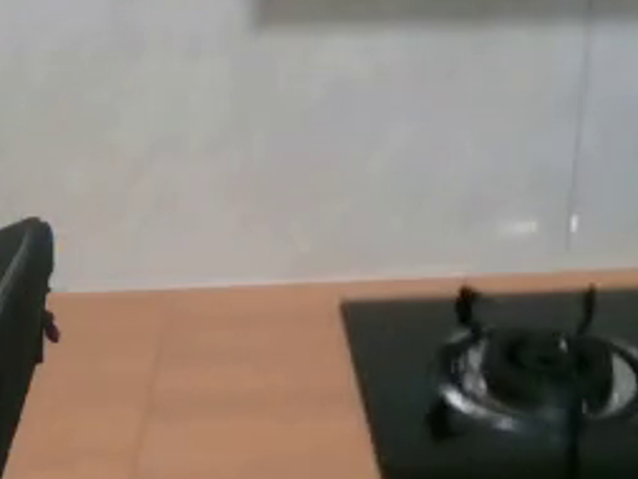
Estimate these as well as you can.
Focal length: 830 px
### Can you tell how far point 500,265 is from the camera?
1.029 m

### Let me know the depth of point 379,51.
0.911 m

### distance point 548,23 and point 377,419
0.487 m

